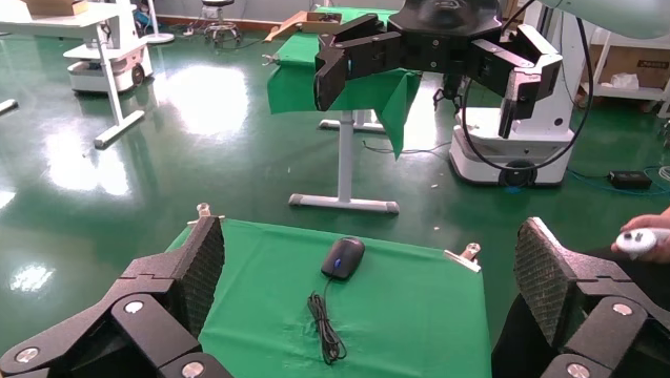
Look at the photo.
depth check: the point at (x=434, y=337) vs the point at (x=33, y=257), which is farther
The point at (x=33, y=257)

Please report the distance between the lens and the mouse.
2.8 ft

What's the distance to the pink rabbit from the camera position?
I can't answer that: there isn't a pink rabbit in the photo.

